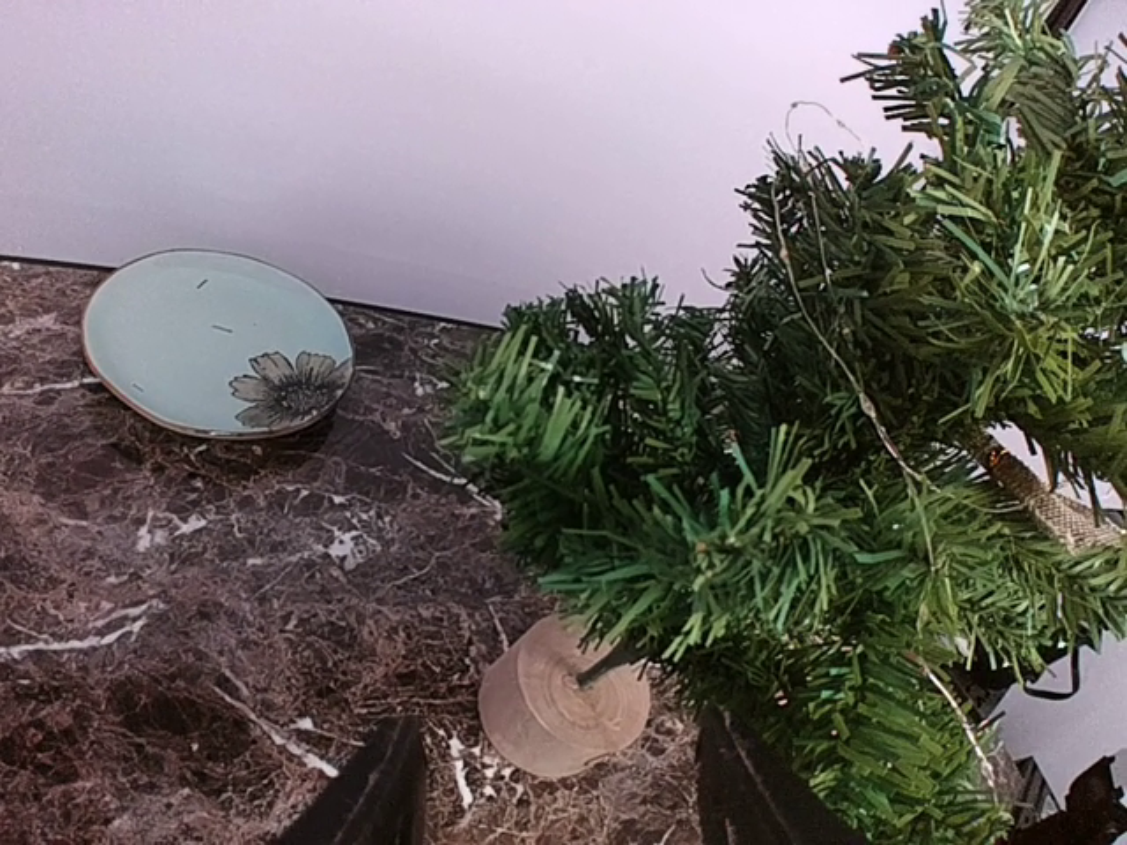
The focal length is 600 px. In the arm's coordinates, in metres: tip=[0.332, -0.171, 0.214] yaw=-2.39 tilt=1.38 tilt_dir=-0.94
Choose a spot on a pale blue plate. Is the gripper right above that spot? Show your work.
Pale blue plate: at (212, 337)
Spot straight below the gripper: below the image
Offset right in the image: about -0.169 m
Offset up in the image: about 0.297 m
Image right, in the arm's axes = (cos(yaw), sin(yaw)) = (cos(-2.39), sin(-2.39)) = (-0.731, -0.683)
Image up, in the arm's axes = (-sin(yaw), cos(yaw)) = (0.683, -0.731)
Move = offset right * image right + offset up * image up = -0.169 * (-0.731, -0.683) + 0.297 * (0.683, -0.731) = (0.326, -0.102) m
New position = tip + move = (0.332, -0.171) + (0.326, -0.102) = (0.658, -0.273) m
Distance to move = sqrt(0.326^2 + (-0.102)^2) = 0.342 m
Lined up (within 0.02 m)? 0.342 >= 0.02, so no
